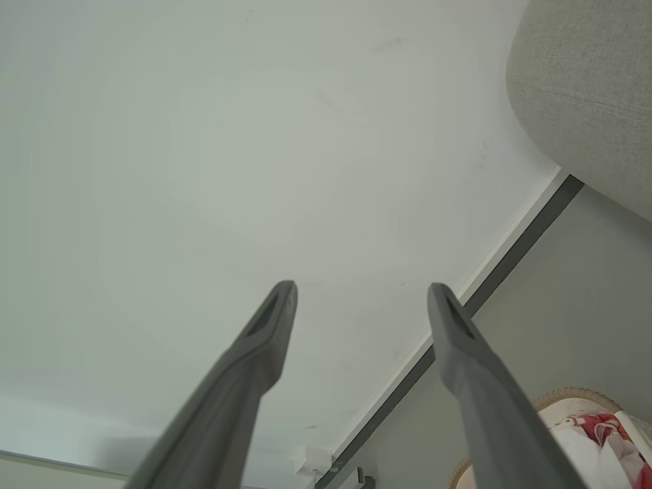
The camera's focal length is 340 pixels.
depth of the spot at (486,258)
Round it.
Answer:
approx. 26in
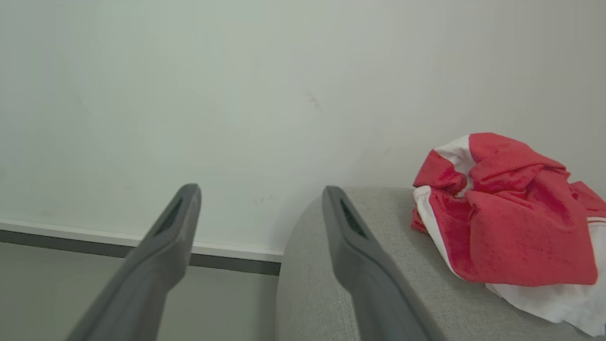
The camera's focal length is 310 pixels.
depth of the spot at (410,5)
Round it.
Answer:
approx. 20in
